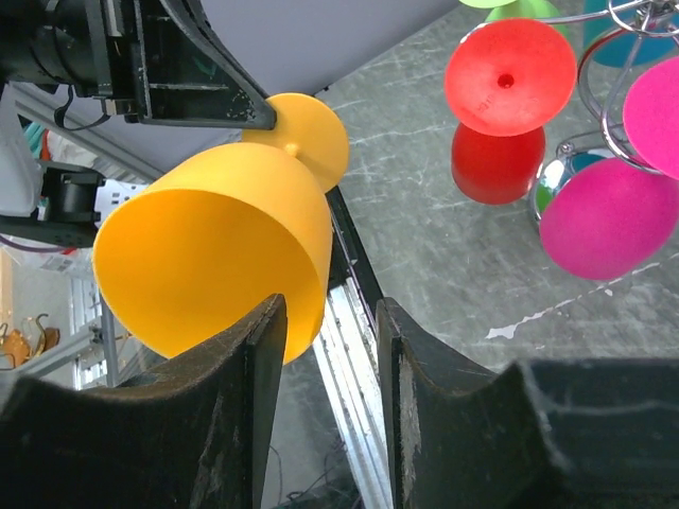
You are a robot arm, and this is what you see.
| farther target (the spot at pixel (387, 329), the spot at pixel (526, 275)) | the spot at pixel (526, 275) |
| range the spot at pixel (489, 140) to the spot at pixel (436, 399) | 30.3 centimetres |
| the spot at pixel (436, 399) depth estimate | 5.2 centimetres |
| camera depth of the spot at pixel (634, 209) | 26.3 centimetres |
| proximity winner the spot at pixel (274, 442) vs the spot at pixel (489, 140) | the spot at pixel (489, 140) |
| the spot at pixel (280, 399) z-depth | 61.5 centimetres |
